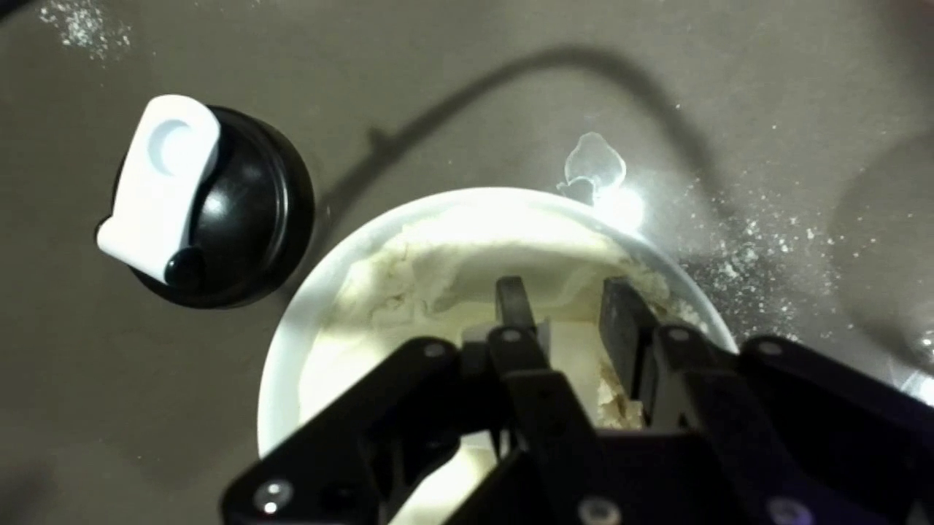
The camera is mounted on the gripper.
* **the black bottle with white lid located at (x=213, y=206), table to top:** 48 mm
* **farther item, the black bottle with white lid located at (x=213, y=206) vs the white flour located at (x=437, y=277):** The black bottle with white lid
